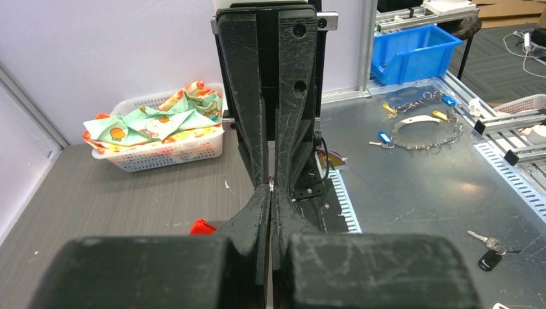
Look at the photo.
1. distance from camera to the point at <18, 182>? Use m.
About 0.776 meters.
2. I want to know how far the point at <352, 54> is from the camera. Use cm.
Approximately 84.3 centimeters.
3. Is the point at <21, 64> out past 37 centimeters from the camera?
Yes
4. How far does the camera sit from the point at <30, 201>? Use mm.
Approximately 759 millimeters.
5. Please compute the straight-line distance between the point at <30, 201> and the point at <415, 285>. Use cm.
Somewhere around 100.3 centimeters.
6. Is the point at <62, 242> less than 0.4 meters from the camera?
No
